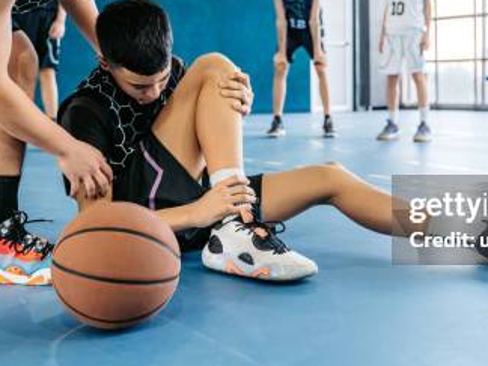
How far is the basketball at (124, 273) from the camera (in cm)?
122.3
